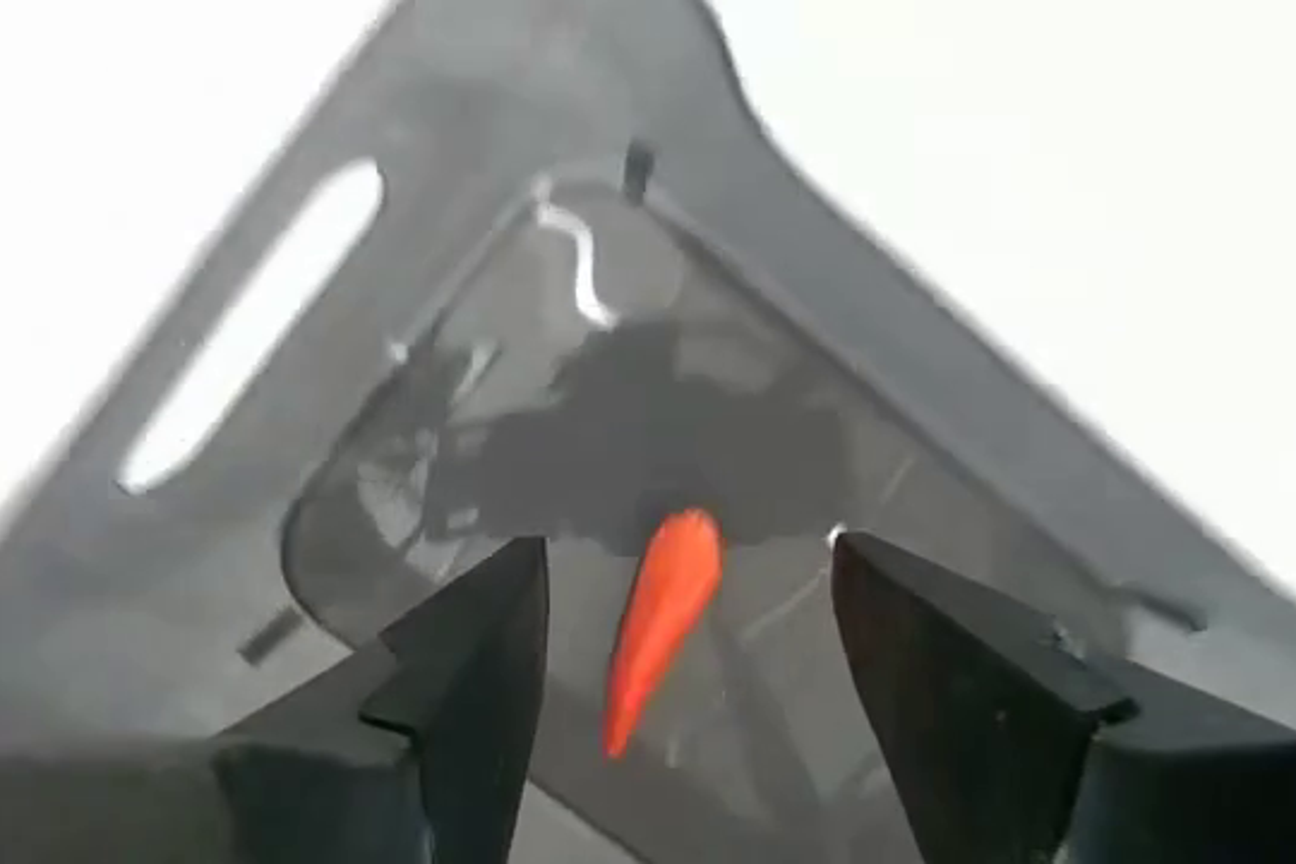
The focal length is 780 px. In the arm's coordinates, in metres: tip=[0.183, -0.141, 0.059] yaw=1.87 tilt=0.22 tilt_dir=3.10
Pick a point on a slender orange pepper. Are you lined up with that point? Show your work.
Slender orange pepper: pixel (680, 572)
Going straight down, the gripper lands at: (639, 487)
Error right in the picture ≈ 0.008 m
Error up in the picture ≈ -0.017 m
Picture right, in the arm's axes = (cos(yaw), sin(yaw)) = (cos(1.87), sin(1.87)) = (-0.295, 0.956)
Picture up, in the arm's axes = (-sin(yaw), cos(yaw)) = (-0.956, -0.295)
Move = error right × picture right + error up × picture up = 0.008 × (-0.295, 0.956) + (-0.017) × (-0.956, -0.295) = (0.014, 0.013) m
New position = tip + move = (0.183, -0.141) + (0.014, 0.013) = (0.197, -0.128) m
Distance to move = √(0.014² + 0.013²) = 0.019 m
Lined up (within 0.02 m)? 0.019 < 0.02, so yes
